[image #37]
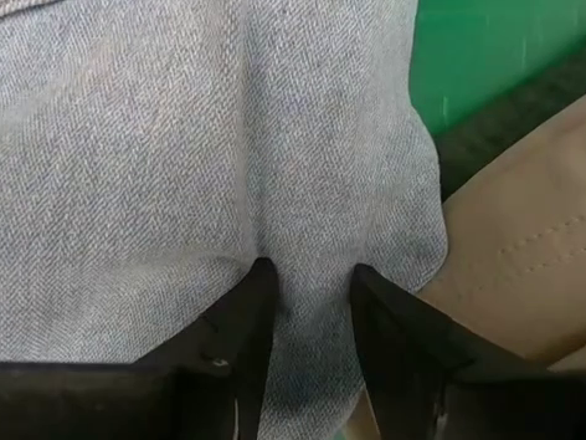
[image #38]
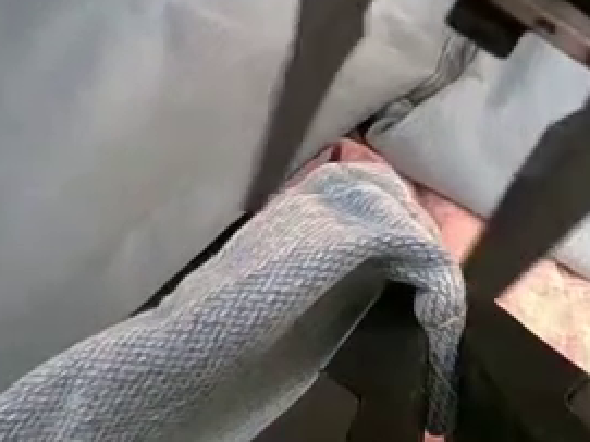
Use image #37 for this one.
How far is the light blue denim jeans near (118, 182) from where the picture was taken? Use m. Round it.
0.10 m

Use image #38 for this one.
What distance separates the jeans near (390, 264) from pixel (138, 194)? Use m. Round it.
0.26 m

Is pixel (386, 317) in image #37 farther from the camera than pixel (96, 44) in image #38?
No

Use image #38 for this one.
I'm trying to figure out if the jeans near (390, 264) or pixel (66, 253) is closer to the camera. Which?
The jeans near (390, 264)

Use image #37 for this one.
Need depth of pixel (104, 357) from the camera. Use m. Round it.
0.11 m

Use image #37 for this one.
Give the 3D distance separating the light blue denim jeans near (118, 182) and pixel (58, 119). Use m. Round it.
0.02 m

